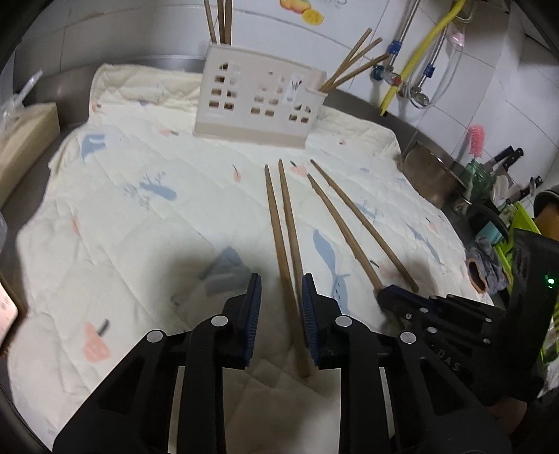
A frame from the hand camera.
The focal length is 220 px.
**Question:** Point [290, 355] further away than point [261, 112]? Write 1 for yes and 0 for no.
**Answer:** 0

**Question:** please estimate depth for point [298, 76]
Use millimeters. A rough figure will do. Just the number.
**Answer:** 250

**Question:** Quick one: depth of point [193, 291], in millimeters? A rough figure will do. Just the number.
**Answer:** 138

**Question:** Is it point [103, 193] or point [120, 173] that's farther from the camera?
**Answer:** point [120, 173]

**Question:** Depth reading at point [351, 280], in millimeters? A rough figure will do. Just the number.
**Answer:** 189

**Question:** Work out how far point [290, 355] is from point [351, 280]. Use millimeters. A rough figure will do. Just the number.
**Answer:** 93

